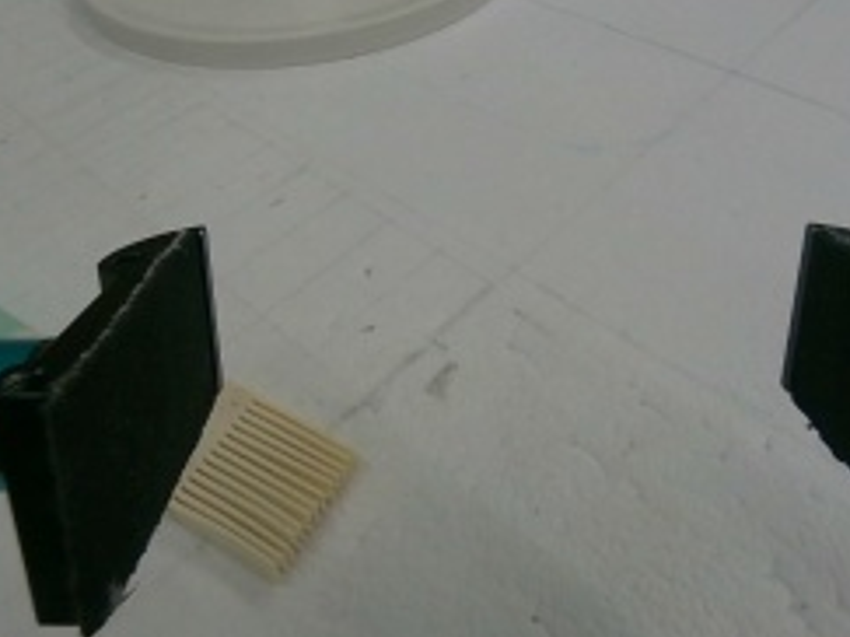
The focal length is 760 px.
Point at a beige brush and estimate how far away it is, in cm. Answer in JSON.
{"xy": [267, 477], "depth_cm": 16.3}
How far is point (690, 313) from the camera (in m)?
0.191
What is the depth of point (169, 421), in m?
0.087
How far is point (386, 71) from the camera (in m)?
0.282
